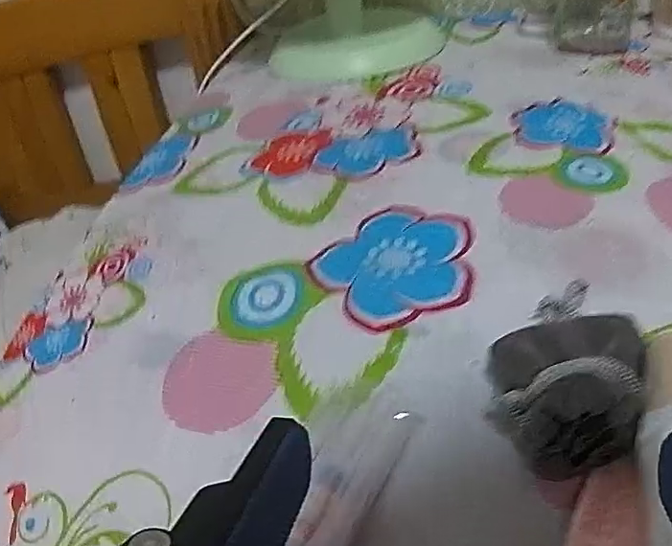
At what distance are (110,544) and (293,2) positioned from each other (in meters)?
0.608

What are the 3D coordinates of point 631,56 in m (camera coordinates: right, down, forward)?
(0.267, -0.207, 0.476)

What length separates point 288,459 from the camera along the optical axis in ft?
0.343

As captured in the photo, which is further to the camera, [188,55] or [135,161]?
[135,161]

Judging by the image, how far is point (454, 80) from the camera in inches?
18.56

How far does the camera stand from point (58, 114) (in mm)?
770

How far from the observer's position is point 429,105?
44.2 centimetres

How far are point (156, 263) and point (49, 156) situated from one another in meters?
0.603

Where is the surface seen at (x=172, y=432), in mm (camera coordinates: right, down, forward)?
(-73, 67, 242)

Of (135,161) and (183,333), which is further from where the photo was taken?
(135,161)

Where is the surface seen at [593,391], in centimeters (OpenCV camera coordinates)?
(8.1, 3.9, 17.4)

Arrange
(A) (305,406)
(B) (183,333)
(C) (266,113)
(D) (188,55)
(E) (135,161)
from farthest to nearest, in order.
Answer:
(E) (135,161) > (D) (188,55) > (C) (266,113) > (B) (183,333) > (A) (305,406)

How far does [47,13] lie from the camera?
66.2 cm

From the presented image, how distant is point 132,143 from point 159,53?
132 millimetres

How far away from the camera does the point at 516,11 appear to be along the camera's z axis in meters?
0.608

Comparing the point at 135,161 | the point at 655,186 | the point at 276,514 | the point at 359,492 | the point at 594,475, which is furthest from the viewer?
the point at 135,161

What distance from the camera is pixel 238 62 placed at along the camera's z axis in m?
0.605

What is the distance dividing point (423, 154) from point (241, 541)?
33.0 cm

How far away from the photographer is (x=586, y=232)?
0.955ft

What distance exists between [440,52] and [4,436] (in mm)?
485

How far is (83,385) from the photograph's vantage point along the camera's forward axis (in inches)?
10.76

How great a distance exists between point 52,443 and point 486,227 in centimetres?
24.8

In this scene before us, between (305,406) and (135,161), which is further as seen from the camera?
(135,161)
